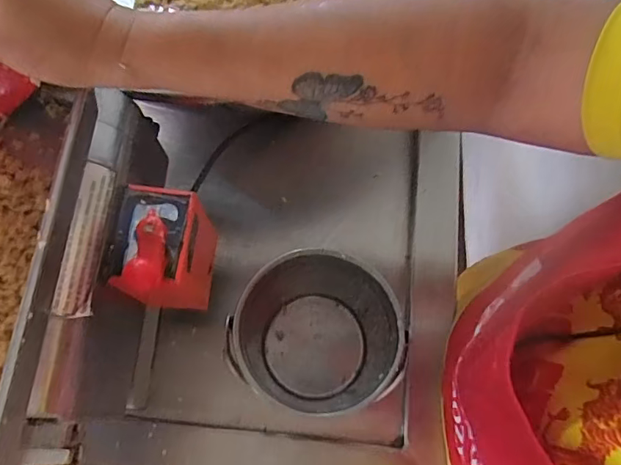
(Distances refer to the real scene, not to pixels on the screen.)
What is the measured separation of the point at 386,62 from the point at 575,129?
0.115 m

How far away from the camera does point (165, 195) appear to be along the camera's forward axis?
15.53 inches

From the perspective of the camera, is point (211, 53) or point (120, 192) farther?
point (120, 192)

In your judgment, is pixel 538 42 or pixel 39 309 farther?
pixel 39 309

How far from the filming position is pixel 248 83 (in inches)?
11.19

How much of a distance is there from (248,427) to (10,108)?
13.93 inches

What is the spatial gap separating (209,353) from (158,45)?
1.166 ft

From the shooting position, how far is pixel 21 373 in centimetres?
32.6

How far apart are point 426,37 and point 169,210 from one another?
228 mm

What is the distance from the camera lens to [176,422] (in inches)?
19.81

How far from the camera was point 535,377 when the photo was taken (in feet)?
0.905

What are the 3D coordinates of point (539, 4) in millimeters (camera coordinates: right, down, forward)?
(123, -122, 270)

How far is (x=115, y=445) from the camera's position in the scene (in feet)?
1.579

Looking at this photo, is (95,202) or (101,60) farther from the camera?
(95,202)

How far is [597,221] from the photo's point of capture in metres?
0.315

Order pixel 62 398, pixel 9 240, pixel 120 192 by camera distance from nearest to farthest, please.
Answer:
pixel 9 240 → pixel 62 398 → pixel 120 192

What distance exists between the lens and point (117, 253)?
386 millimetres

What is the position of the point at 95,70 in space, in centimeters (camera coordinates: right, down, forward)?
(-11.4, -8.6, 26.7)

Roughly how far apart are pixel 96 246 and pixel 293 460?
28.1 centimetres

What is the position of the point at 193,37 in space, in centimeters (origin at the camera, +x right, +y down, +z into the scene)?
(-6.2, -10.4, 26.8)

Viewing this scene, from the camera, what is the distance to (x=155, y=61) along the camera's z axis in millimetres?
269

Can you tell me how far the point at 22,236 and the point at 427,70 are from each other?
0.261 meters

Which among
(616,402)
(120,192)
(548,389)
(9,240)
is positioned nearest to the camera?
(616,402)
